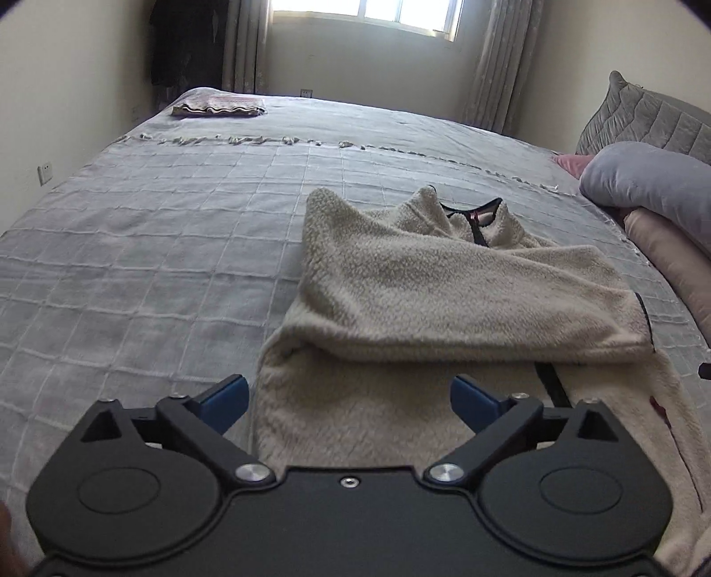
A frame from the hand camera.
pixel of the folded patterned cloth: 220,107
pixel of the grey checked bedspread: 156,249
